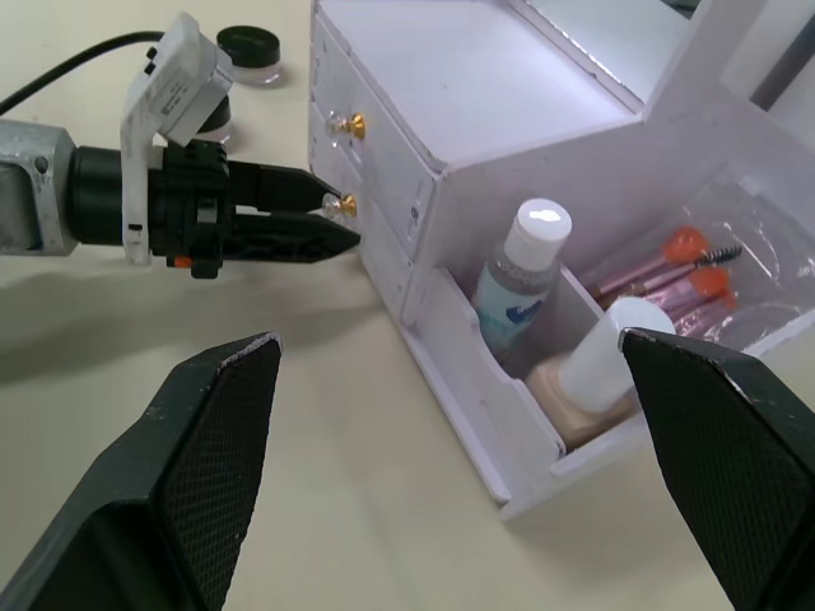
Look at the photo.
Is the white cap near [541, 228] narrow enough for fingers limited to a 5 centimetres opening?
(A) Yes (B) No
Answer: A
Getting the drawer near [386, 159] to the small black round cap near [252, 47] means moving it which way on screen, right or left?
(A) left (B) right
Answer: A
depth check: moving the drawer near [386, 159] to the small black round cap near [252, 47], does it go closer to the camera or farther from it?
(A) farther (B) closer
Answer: A
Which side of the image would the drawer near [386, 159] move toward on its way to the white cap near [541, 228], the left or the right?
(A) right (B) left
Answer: A
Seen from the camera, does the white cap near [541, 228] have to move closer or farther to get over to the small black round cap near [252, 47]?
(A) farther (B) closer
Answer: A
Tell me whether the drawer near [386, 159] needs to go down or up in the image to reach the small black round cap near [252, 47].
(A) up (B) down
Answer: A
